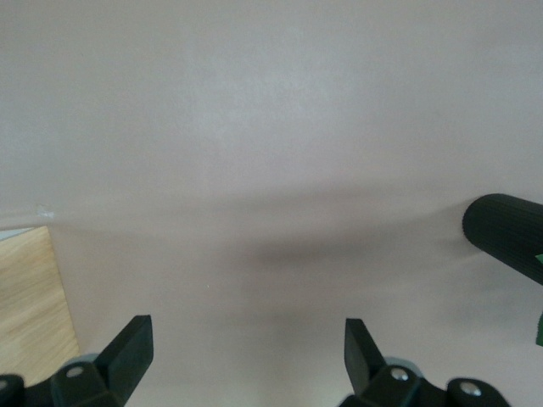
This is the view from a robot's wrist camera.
pixel <99, 243> z distance from camera - 0.559 m
camera-to-pixel <410, 206> distance - 0.532 m
pixel <78, 149> depth estimate - 0.528 m
camera-to-pixel <441, 69> distance - 0.489 m
direct distance pixel <466, 191>–pixel <310, 159> - 0.257 m
